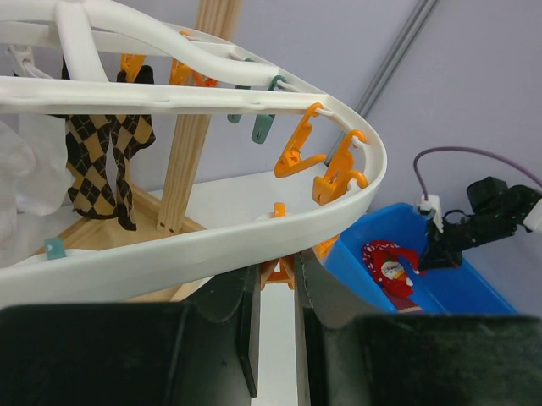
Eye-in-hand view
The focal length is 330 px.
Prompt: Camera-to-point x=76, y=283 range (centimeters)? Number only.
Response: 8.5

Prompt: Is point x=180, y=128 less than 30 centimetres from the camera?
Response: no

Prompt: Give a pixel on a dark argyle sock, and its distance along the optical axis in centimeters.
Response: x=97, y=161, 48.6 centimetres

